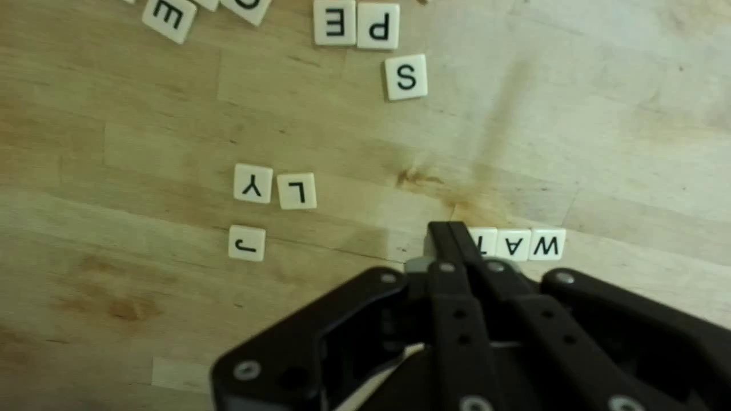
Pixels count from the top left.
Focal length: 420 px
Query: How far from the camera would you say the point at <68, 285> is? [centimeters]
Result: 23.9 centimeters
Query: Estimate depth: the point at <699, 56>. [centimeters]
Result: 20.0 centimeters
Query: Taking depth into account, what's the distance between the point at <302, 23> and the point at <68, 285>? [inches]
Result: 7.7 inches
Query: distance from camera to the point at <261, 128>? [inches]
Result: 8.2 inches
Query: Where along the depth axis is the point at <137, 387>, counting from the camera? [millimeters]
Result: 268 millimeters
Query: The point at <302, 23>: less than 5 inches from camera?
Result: no
